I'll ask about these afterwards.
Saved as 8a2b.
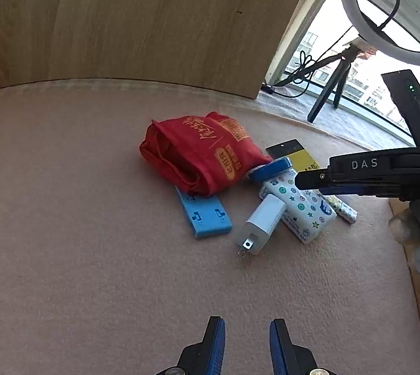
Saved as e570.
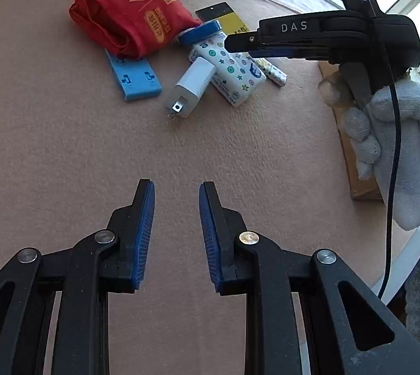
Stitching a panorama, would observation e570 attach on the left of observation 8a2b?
No.

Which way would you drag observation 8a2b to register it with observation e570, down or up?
Up.

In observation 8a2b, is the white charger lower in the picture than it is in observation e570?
Yes.

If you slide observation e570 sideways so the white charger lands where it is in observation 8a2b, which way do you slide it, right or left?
Right.

